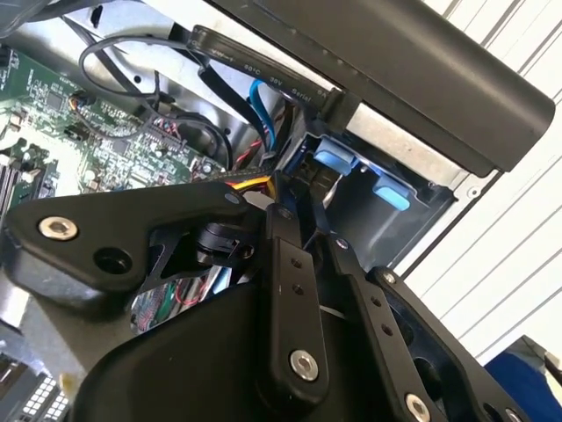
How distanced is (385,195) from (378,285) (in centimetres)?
5.3

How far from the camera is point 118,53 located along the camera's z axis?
272mm

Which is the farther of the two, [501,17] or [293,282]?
[501,17]

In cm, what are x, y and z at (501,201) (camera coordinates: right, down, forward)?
(21.0, -0.8, 32.7)

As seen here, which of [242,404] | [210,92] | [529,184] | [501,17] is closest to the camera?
[242,404]

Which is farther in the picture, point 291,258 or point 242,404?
point 291,258

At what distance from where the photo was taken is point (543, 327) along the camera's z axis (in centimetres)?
53.5

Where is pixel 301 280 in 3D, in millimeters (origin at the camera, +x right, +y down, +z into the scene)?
(5, 17, 86)

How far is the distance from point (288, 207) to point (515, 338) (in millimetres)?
419

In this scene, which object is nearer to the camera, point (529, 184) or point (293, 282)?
point (293, 282)

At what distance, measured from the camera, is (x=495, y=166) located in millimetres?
134

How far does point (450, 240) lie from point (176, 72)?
0.30 m

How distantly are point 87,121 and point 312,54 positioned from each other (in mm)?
225

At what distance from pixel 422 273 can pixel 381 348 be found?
0.32m

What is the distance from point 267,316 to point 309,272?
22mm

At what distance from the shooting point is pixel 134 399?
0.05 m

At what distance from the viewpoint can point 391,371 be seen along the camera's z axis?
69mm

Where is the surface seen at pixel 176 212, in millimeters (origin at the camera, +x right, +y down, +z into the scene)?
(-27, 0, 91)

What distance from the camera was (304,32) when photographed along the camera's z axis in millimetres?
116

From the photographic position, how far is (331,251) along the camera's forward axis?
0.381 feet

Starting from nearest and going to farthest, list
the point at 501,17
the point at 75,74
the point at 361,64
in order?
1. the point at 361,64
2. the point at 501,17
3. the point at 75,74

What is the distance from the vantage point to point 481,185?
13.9 centimetres

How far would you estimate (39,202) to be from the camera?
0.235 feet
